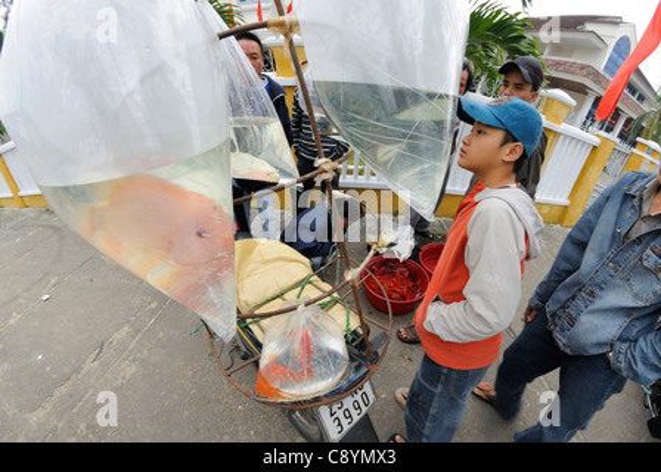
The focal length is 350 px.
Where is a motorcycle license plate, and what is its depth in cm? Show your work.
Pixel: (345, 412)
Endpoints: (323, 431), (374, 390)
Size in pixels = sqrt((374 - 323)^2 + (431 - 390)^2) = 65 px
True size ≈ 19.8 cm
Distance = focal length * true size / size in pixels = 350 * 19.8 / 65 = 106.6 cm
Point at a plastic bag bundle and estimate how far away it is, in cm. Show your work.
Pixel: (301, 356)
Endpoints: (269, 398), (329, 316)
Size in pixels = sqrt((329 - 269)^2 + (398 - 316)^2) = 102 px
True size ≈ 27.6 cm
Distance = focal length * true size / size in pixels = 350 * 27.6 / 102 = 94.7 cm
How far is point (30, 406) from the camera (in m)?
1.40
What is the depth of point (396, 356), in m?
1.60
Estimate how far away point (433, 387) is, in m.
1.01
